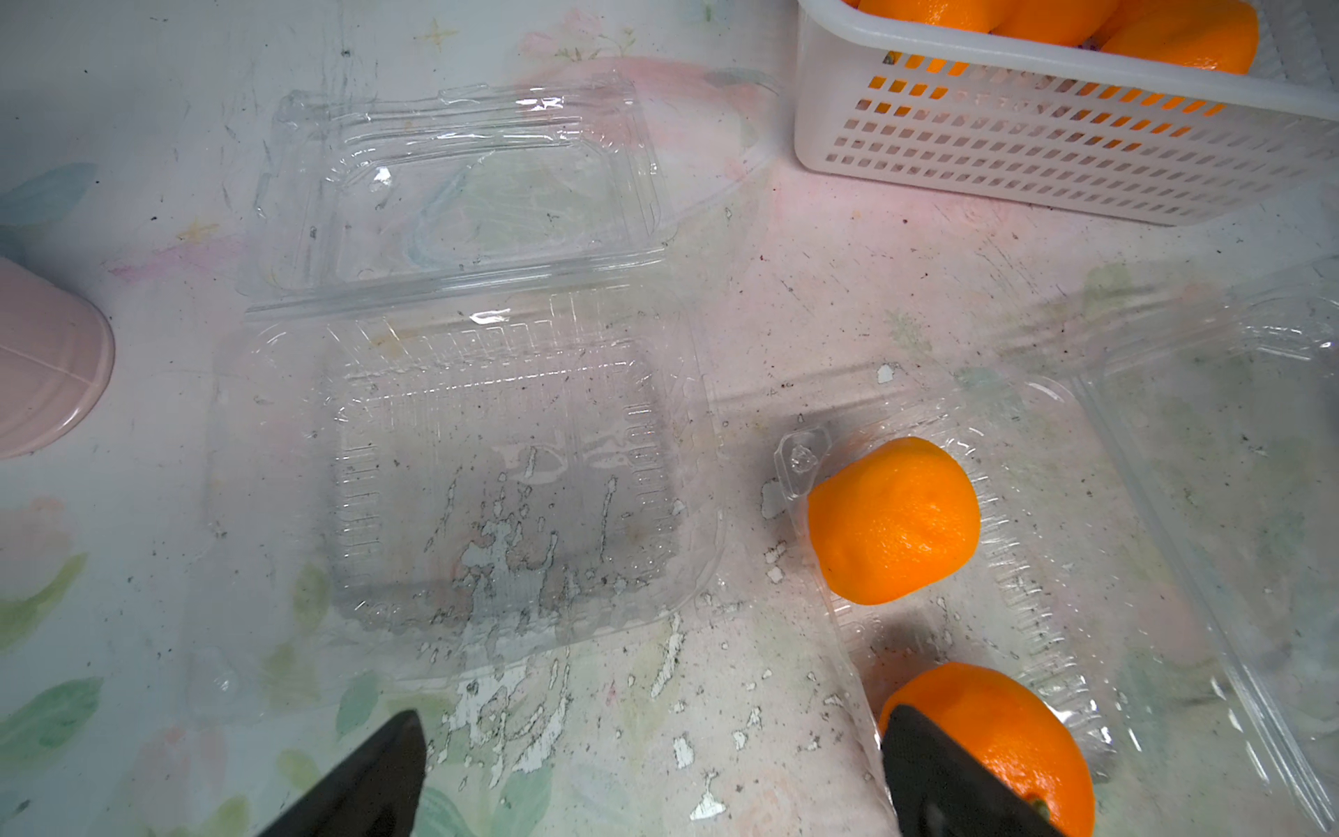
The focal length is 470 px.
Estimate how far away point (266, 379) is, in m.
0.255
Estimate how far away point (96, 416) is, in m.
0.246
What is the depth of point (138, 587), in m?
0.226
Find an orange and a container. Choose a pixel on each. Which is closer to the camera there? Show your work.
Orange: pixel (895, 515), depth ≈ 18.9 cm
Container: pixel (462, 443), depth ≈ 25.2 cm
Comparison: 18.9 < 25.2
Answer: orange
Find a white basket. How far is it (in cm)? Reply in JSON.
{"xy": [927, 106], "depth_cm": 24.8}
